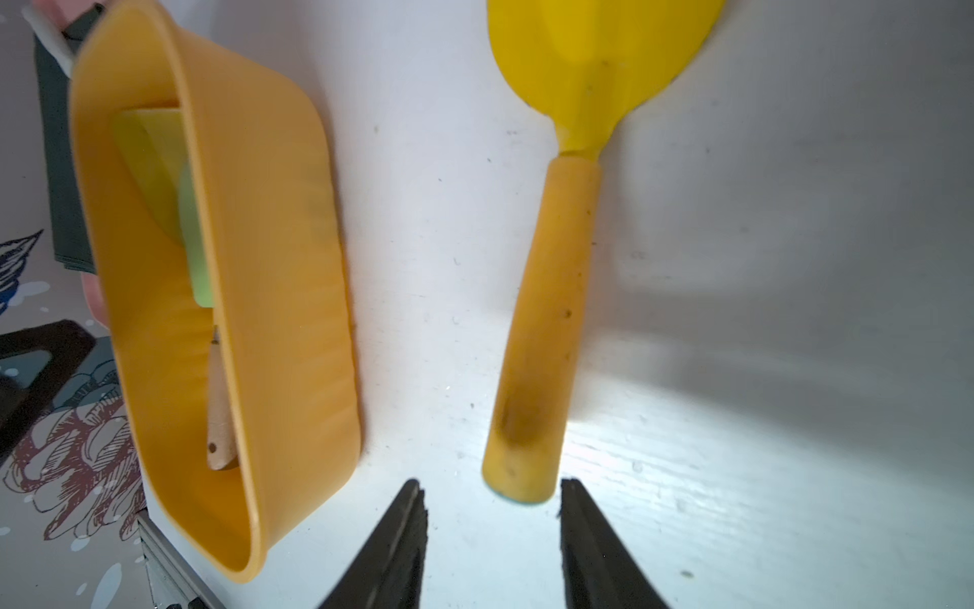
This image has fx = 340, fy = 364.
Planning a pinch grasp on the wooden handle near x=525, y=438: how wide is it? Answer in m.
About 0.021 m.
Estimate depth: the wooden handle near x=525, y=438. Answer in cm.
10.1 cm.
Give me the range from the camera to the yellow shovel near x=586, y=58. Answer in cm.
10.1 cm from the camera.
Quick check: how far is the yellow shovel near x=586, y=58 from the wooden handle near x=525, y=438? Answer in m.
Somewhere around 0.107 m.
